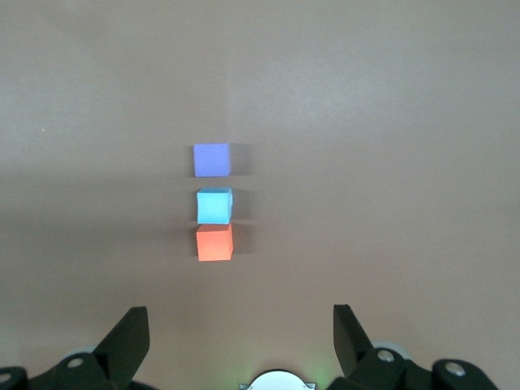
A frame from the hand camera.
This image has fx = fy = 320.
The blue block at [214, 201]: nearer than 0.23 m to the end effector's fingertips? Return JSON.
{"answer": false}

